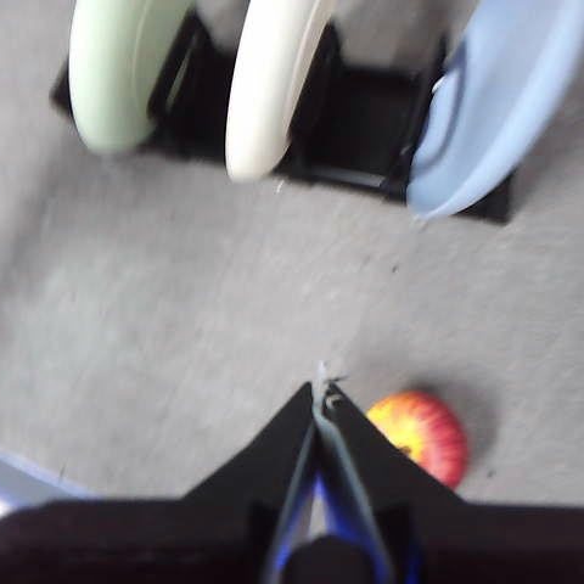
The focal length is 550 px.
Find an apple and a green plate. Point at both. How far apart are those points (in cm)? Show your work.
Apple: pixel (420, 436), depth ~ 33.8 cm
Green plate: pixel (118, 67), depth ~ 39.5 cm
Gap across the image ~ 32.4 cm
Depth gap = 39.5 - 33.8 = 5.7 cm
Straight-line distance = sqrt(gap across the image**2 + depth gap**2) = sqrt(32.4**2 + 5.7**2) = 32.9 cm
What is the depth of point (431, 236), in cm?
43.9
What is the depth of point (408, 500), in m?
0.080
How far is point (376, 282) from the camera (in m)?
0.441
